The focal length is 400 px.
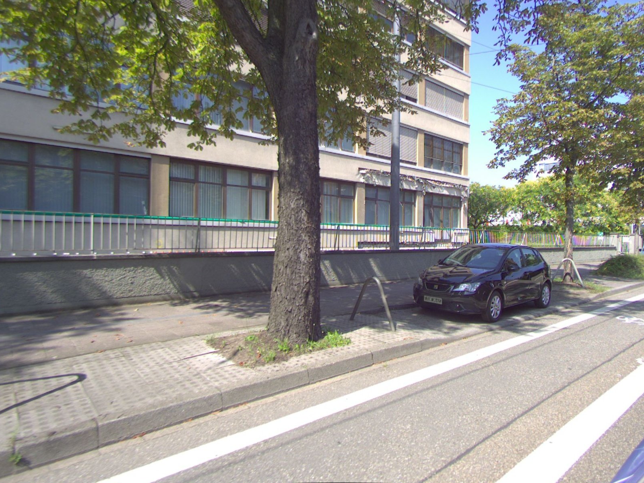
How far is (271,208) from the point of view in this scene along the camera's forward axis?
67.2 ft

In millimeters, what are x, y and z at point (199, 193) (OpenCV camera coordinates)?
(-5595, -2108, 18544)

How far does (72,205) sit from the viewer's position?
15.3 metres

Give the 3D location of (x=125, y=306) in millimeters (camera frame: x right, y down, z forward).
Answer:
(-3700, 1180, 7773)

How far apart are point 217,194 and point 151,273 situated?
11373 mm

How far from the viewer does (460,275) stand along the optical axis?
24.5ft

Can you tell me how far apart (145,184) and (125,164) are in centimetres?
106

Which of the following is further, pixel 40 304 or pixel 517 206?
pixel 517 206

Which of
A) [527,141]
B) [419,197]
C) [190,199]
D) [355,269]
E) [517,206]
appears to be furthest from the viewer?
[517,206]

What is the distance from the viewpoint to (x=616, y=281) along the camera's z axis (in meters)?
13.3

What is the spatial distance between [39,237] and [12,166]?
248 centimetres

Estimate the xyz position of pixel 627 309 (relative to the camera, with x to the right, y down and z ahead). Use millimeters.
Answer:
(6648, 1426, 8386)

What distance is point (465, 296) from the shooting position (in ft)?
23.9

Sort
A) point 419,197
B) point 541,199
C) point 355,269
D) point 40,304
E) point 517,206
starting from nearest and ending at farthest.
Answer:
point 40,304 < point 355,269 < point 419,197 < point 541,199 < point 517,206

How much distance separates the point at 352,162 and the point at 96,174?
1320 centimetres

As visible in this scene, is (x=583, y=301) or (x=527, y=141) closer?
(x=583, y=301)

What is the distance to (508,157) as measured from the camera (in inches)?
506

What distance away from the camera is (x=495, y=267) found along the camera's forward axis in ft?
25.2

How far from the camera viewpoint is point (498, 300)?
7478mm

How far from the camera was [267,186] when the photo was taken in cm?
2042

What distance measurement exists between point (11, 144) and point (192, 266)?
1050 cm

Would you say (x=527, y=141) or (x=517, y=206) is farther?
(x=517, y=206)

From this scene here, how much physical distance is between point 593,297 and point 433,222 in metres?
19.1
